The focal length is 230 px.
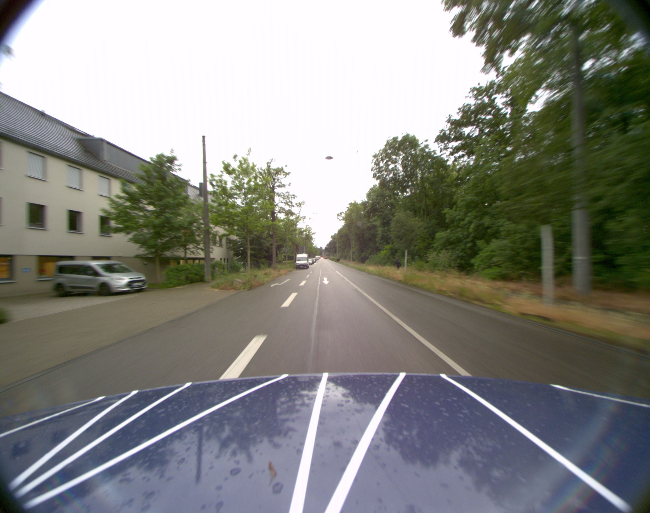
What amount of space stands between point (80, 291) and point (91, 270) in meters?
1.12

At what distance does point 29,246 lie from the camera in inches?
484

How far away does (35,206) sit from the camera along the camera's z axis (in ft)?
41.4

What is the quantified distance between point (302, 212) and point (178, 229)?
31.5m

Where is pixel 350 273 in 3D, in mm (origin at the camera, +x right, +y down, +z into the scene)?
(2684, 1577, 25322)

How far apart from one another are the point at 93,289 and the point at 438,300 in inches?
631

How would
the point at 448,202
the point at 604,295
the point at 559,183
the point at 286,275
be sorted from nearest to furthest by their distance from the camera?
the point at 559,183
the point at 604,295
the point at 286,275
the point at 448,202

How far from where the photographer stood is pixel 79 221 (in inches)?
647

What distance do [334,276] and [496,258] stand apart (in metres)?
12.4

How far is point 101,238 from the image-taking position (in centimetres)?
1590

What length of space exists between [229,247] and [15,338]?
25.1 metres

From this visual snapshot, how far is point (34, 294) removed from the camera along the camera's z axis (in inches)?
492

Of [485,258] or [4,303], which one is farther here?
[485,258]

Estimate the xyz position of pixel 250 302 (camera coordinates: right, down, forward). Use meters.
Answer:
(-3.07, 1.76, 9.26)

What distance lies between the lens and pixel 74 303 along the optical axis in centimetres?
995

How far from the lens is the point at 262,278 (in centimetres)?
1695

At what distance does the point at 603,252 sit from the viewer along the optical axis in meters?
11.7

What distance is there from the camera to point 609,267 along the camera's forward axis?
37.2ft

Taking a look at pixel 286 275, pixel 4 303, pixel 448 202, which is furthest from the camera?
pixel 448 202

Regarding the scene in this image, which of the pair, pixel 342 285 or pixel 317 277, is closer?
pixel 342 285

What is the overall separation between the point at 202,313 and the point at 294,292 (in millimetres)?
4513

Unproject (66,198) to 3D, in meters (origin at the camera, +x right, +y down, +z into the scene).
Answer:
(-15.89, -3.72, 13.96)

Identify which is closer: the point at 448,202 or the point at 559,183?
the point at 559,183
